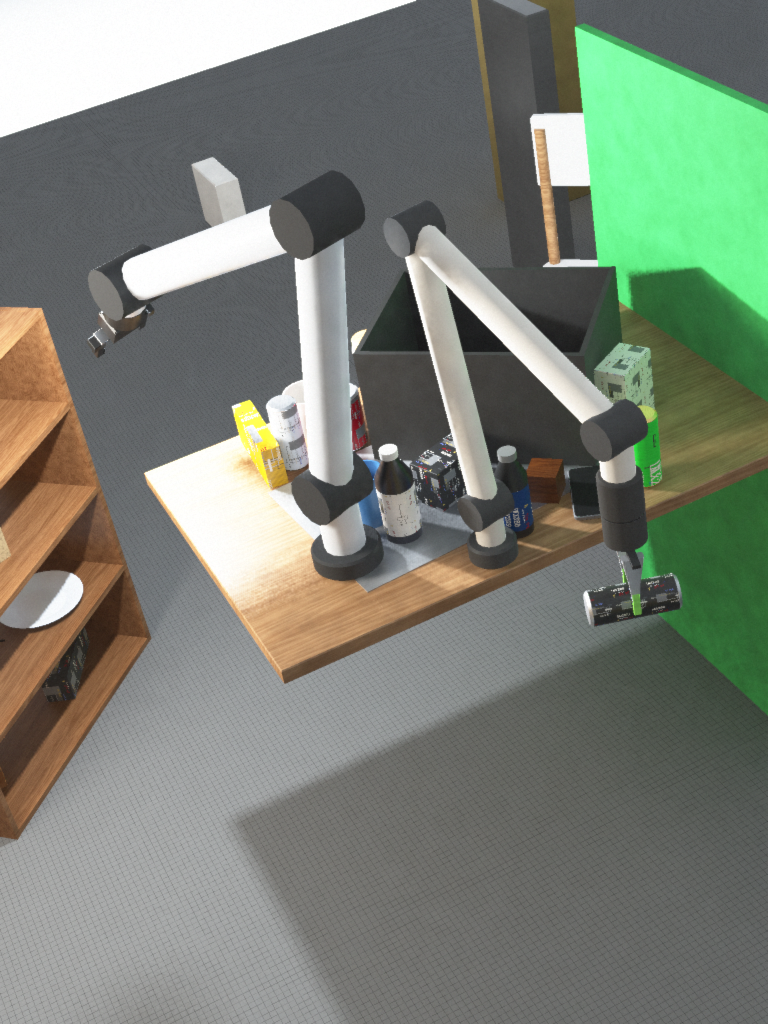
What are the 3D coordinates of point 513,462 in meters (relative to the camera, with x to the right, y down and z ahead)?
(0.205, -0.078, 2.504)

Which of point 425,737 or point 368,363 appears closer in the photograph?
point 368,363

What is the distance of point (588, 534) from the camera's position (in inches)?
100.52

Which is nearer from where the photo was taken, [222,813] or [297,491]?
[297,491]

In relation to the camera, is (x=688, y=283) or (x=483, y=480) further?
(x=688, y=283)

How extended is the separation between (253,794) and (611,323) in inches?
49.58

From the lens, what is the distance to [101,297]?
2525mm

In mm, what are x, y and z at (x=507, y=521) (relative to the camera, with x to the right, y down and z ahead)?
(199, 15, 2556)

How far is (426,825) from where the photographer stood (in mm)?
3161

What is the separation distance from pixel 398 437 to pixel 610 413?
74.6 centimetres

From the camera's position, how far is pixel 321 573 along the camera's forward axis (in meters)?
2.568

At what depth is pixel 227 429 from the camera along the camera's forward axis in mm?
4497

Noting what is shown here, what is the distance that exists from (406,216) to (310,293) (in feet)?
0.584

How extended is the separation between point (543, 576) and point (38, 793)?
1.251 m

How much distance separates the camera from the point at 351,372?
4638mm

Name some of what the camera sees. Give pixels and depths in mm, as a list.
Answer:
- can [622,604]: 2249 mm

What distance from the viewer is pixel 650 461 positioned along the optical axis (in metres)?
2.592

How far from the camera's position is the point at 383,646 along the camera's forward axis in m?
3.624
